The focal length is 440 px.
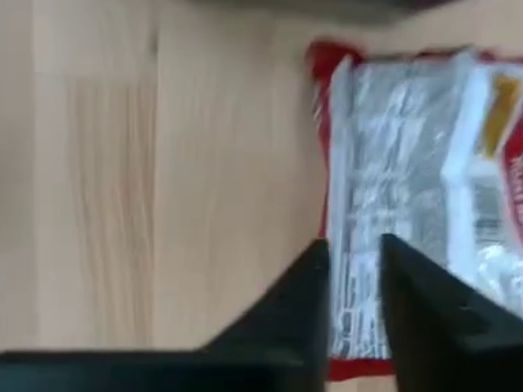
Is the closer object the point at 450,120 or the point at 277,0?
the point at 450,120

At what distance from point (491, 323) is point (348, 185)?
10.3 centimetres

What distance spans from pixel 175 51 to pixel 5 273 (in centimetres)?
11.6

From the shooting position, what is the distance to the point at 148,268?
7.69 inches

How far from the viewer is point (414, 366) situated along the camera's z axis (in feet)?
0.252

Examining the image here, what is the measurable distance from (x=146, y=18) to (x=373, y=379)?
19.2cm

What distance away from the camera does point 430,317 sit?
2.70 inches

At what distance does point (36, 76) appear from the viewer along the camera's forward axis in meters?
0.185

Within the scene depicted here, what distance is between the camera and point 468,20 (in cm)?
19.1

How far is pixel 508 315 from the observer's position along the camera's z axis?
64mm

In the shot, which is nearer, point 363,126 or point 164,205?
point 363,126

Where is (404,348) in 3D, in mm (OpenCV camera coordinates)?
(27, 29, 81)

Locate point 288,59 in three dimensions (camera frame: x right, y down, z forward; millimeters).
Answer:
(12, -60, 189)

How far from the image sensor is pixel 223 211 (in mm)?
194

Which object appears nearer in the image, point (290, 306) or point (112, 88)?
point (290, 306)

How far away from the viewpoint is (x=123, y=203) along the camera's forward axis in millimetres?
191

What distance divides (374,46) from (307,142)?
0.173 feet

